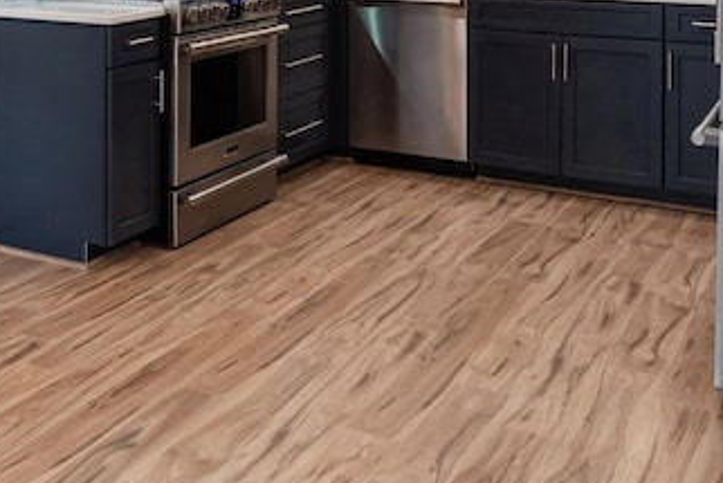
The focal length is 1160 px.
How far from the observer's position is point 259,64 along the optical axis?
4.92 metres

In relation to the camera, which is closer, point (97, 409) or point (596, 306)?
point (97, 409)

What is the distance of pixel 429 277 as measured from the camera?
4218 millimetres

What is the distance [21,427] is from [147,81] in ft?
5.59

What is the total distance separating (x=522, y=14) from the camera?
211 inches

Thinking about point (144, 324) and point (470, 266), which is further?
point (470, 266)

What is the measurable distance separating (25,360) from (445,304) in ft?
4.58

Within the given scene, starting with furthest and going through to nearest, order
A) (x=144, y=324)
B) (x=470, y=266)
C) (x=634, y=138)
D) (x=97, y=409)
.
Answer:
(x=634, y=138) → (x=470, y=266) → (x=144, y=324) → (x=97, y=409)

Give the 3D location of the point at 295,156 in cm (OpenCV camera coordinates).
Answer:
(-32, -41, 558)

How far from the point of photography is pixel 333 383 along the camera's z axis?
3.25 m

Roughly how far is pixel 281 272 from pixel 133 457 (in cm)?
152

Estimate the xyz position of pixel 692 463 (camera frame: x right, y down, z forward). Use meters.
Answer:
(0.77, 0.52, 2.86)

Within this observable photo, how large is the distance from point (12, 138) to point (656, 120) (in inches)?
108

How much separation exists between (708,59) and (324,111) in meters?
1.85

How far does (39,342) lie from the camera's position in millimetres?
3456

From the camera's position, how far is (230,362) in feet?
11.0

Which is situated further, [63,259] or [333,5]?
[333,5]

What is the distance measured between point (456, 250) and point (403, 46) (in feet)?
4.89

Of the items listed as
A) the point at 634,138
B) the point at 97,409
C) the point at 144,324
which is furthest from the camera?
the point at 634,138

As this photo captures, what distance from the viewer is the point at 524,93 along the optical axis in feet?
17.8

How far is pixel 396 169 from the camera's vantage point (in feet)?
19.4

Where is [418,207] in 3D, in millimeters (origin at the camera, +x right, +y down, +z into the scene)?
(250, -151, 5181)

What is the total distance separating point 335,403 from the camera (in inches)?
123
